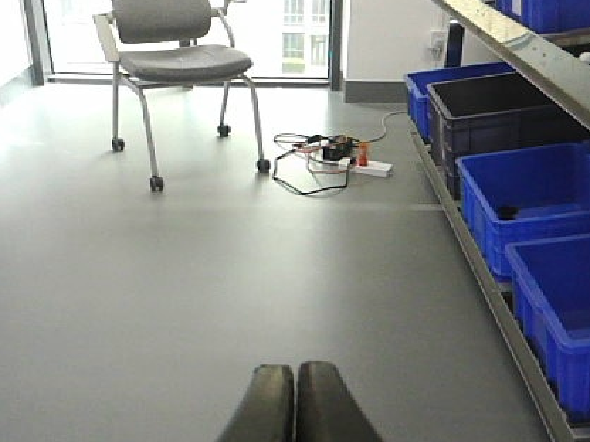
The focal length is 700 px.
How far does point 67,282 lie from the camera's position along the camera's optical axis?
2.036 meters

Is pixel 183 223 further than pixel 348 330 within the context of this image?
Yes

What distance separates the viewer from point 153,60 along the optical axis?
8.881ft

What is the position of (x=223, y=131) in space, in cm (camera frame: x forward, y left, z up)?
(323.5, 33.0, 41.5)

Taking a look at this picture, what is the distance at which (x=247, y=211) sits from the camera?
100.39 inches

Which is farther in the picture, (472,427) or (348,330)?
(348,330)

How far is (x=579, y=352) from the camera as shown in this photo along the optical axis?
43.89 inches

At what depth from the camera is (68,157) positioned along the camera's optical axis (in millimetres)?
2958

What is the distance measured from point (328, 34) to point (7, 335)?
106.47 inches

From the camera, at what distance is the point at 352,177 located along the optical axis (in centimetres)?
282.0

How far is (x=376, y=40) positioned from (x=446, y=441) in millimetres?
2632

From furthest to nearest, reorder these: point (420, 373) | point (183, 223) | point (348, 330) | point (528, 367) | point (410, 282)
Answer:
point (183, 223) > point (410, 282) > point (348, 330) > point (420, 373) > point (528, 367)

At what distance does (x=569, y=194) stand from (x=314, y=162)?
1.304 meters

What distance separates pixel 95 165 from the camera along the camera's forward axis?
286.9 cm

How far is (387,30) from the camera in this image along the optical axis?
11.762 ft

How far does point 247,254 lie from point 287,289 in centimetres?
26.8

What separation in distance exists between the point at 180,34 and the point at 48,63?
1389 mm

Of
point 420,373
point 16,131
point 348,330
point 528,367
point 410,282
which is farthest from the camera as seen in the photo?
point 16,131

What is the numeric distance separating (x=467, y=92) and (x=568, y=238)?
0.964m

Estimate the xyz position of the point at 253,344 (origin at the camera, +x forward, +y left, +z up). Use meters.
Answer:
(1.752, 0.106, -0.313)

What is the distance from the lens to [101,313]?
1.877 metres

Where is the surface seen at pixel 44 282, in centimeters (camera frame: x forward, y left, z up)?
(203.7, 72.8, -18.0)

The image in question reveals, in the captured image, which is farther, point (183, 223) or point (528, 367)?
point (183, 223)
